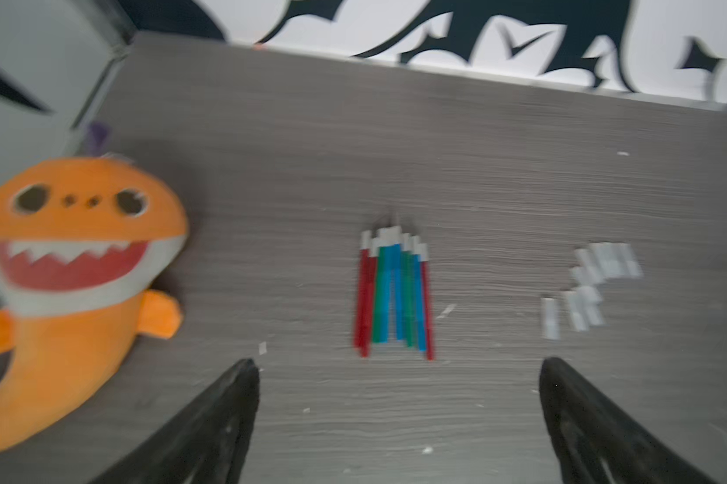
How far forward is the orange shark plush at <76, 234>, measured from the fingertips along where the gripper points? Looks like 13.0 cm.
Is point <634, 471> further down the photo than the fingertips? Yes.
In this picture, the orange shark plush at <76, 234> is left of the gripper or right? I'm going with left.
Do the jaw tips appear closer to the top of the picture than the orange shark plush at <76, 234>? No.
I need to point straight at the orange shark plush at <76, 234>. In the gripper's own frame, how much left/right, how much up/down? It's 24.3 cm to the left and 2.7 cm down in the gripper's frame.
